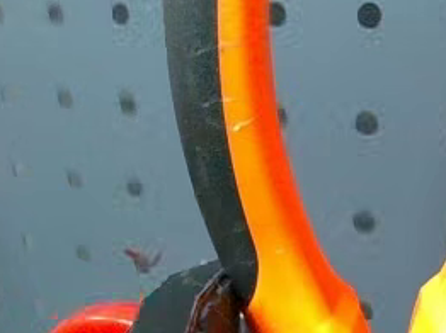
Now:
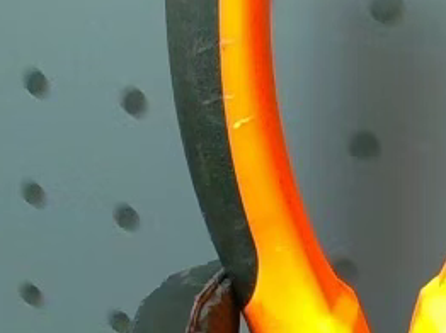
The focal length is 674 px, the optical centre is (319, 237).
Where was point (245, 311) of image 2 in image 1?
on the gripper
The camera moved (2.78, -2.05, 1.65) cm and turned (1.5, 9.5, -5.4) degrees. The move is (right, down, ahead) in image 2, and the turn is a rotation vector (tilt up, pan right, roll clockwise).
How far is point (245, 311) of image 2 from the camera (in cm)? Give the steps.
In image 1: it moves with the camera, so can't triangulate
Depth ≈ 8.5 cm
